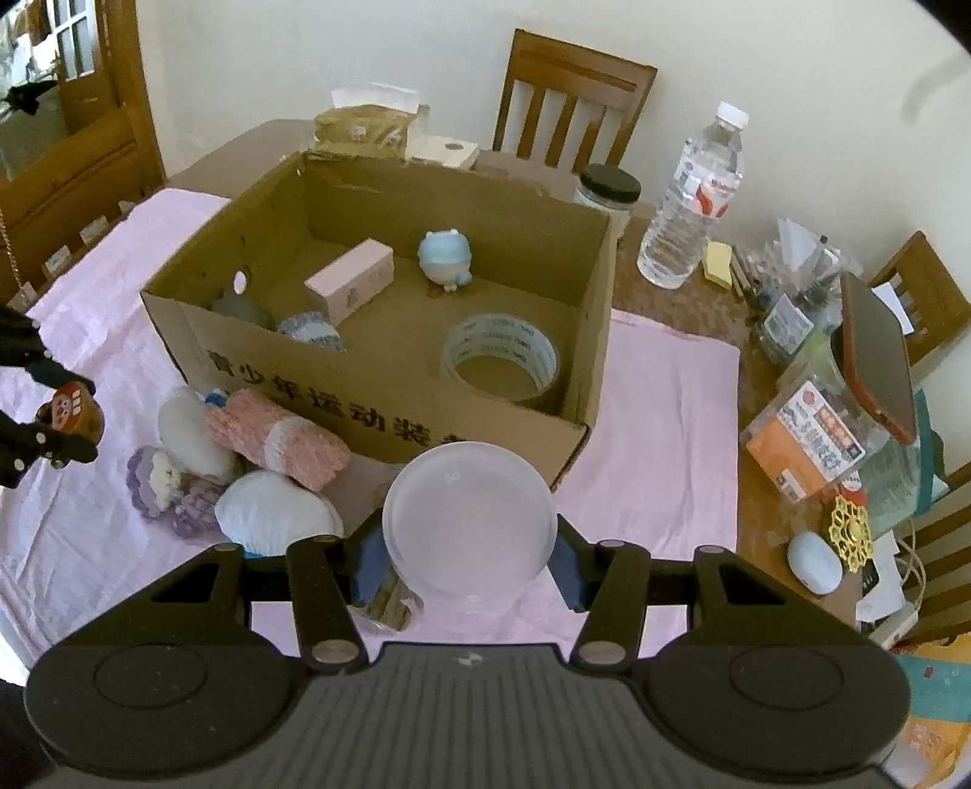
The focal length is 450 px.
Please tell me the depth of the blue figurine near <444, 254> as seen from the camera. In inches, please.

14.4 in.

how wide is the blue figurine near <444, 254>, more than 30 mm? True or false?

True.

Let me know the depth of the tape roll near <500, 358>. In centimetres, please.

36.0 cm.

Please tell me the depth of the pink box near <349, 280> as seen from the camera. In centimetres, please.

34.5 cm.

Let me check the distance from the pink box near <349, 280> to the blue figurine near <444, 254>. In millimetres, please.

82 mm.

